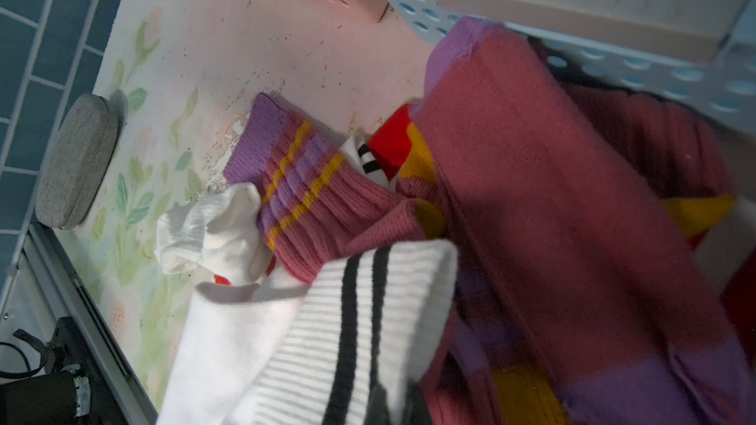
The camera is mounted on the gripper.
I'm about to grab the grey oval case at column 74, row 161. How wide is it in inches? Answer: 3.0 inches
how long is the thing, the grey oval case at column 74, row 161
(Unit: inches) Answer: 6.5 inches
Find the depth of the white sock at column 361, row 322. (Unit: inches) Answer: 4.4 inches
